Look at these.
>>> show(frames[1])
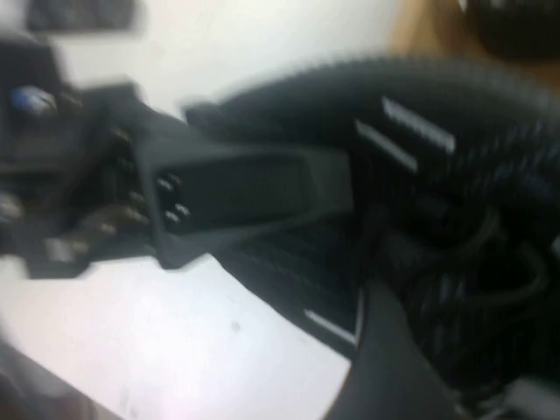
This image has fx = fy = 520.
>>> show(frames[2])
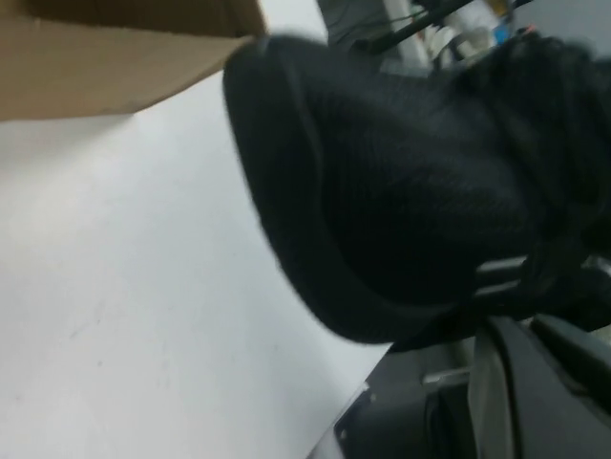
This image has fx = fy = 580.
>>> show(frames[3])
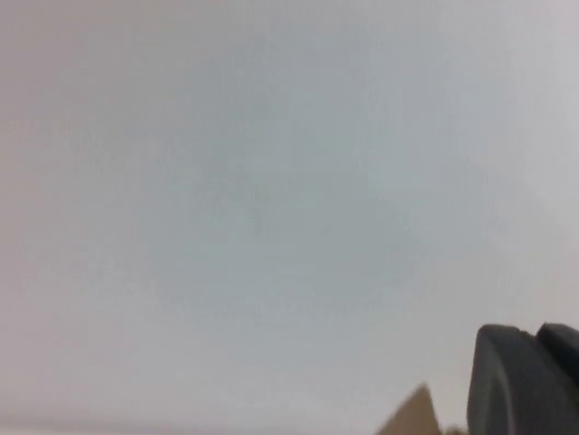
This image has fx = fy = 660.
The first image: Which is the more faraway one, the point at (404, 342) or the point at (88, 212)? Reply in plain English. Of the two, the point at (404, 342) and the point at (88, 212), the farther is the point at (88, 212).
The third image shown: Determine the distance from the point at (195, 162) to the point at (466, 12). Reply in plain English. The real-world distance between the point at (195, 162) and the point at (466, 12) is approximately 0.328 meters.
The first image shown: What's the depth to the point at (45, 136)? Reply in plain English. The distance from the camera to the point at (45, 136) is 0.208 meters.
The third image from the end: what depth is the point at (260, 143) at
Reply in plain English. From the look of it, the point at (260, 143) is 0.207 meters from the camera.
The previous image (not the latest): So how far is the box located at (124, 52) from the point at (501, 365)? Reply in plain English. The real-world distance between the box located at (124, 52) and the point at (501, 365) is approximately 0.258 meters.
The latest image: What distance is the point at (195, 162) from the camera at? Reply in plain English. The point at (195, 162) is at a depth of 0.722 meters.
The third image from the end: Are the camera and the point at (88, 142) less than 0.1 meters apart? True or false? false
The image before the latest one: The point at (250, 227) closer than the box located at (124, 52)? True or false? false
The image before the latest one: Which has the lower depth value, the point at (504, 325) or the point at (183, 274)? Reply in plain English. Depth-wise, of the point at (504, 325) and the point at (183, 274), the nearer is the point at (504, 325).
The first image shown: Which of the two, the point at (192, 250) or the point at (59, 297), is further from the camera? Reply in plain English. Of the point at (192, 250) and the point at (59, 297), the more distant from the viewpoint is the point at (59, 297).
